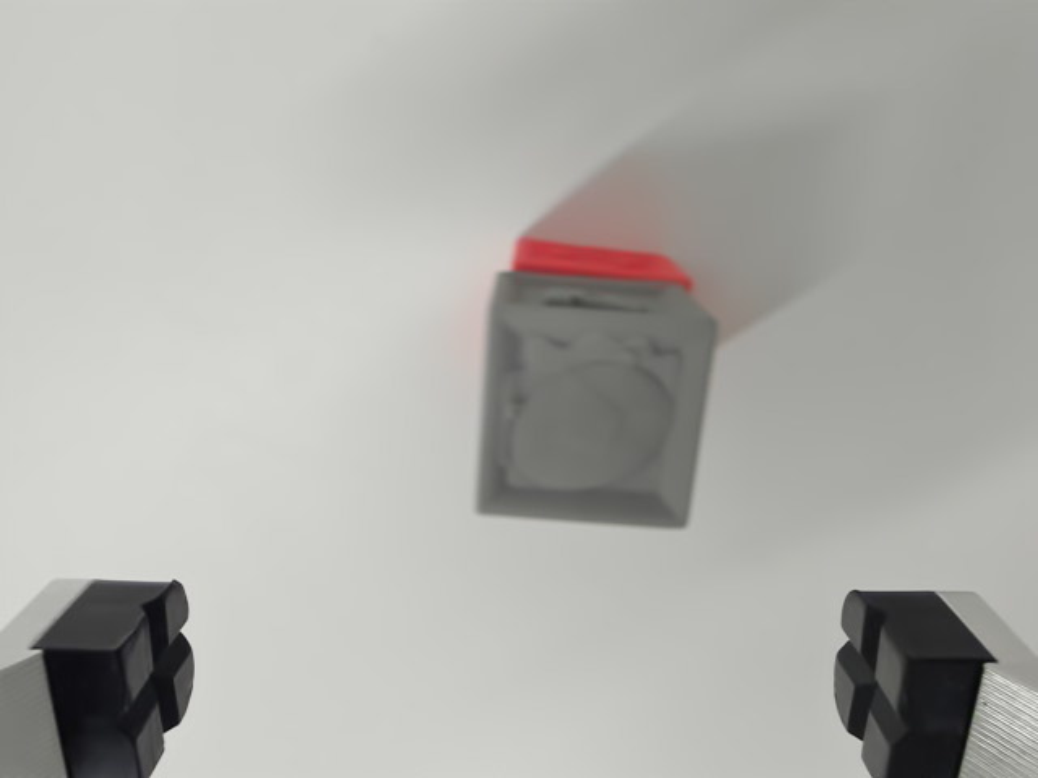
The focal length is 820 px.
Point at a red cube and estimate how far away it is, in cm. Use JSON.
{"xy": [604, 261], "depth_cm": 27.4}
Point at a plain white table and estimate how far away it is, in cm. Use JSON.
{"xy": [213, 243], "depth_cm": 29.0}
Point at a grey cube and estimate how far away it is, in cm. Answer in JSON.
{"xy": [596, 402], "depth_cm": 19.7}
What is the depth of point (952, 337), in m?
0.30
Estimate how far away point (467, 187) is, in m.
0.28
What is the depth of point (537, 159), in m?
0.28
